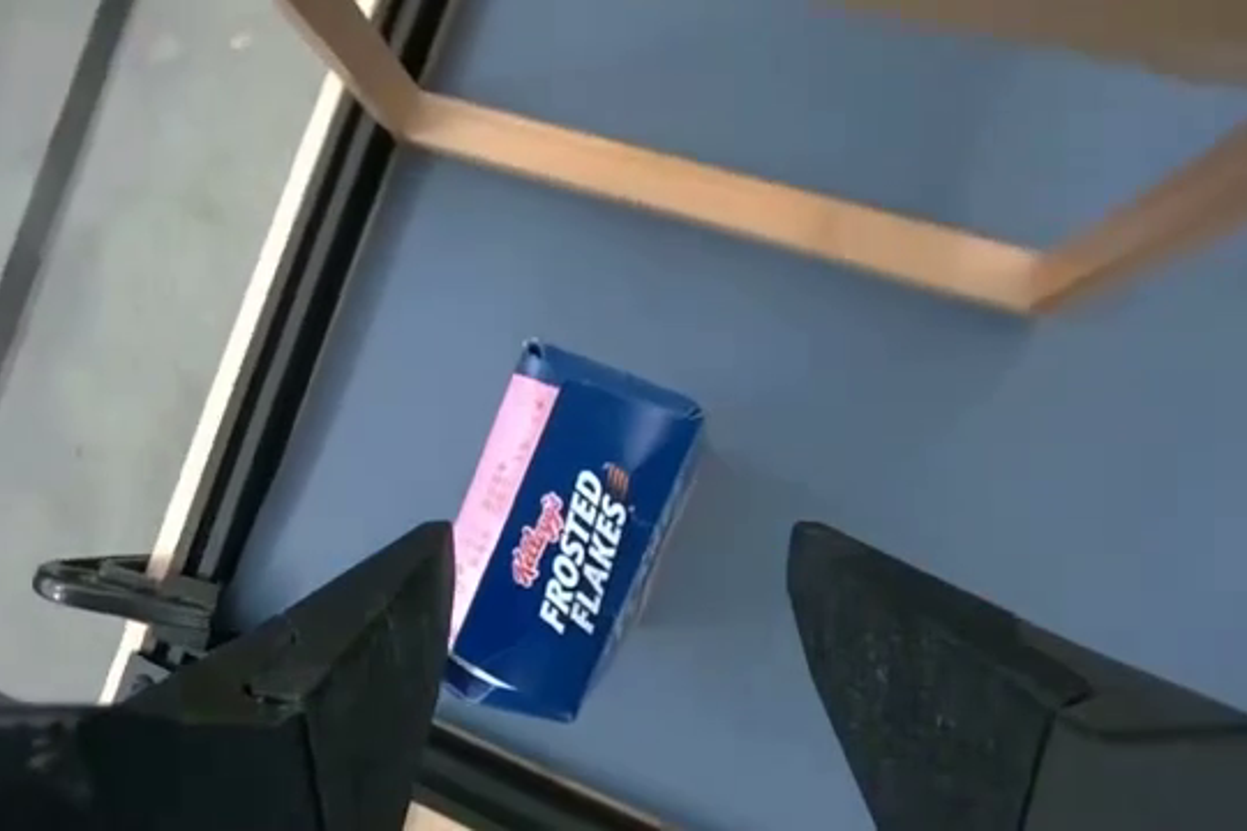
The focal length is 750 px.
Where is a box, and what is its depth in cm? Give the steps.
Pixel: (578, 488)
Edge pixels: (494, 704), (622, 373)
Span in pixels = √((622 - 494)² + (704 - 373)²) = 355 px
Physical span ≈ 7.5 cm
Distance = focal length × physical span / span in pixels = 750 × 7.5 / 355 = 15.8 cm
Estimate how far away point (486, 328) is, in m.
0.296
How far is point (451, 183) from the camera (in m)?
0.303
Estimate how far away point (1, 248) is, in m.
1.470
